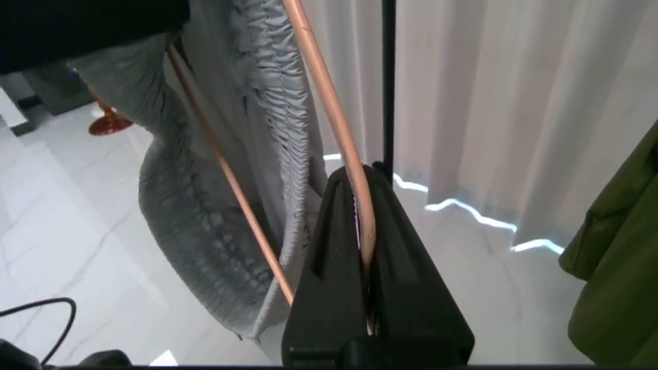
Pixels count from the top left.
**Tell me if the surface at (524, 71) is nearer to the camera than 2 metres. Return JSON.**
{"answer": true}

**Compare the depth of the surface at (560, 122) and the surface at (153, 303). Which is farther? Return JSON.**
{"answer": "surface at (153, 303)"}

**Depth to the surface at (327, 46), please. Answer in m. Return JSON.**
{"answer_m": 1.56}

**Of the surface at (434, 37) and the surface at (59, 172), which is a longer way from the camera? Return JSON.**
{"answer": "surface at (59, 172)"}

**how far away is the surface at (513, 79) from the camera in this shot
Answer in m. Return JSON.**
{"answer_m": 1.12}

